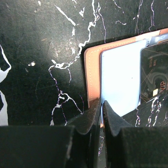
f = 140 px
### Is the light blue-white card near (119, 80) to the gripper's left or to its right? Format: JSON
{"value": "right"}

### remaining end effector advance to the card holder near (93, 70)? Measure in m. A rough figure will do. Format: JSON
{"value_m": 0.01}

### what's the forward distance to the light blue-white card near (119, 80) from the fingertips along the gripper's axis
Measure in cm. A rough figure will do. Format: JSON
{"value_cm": 2}

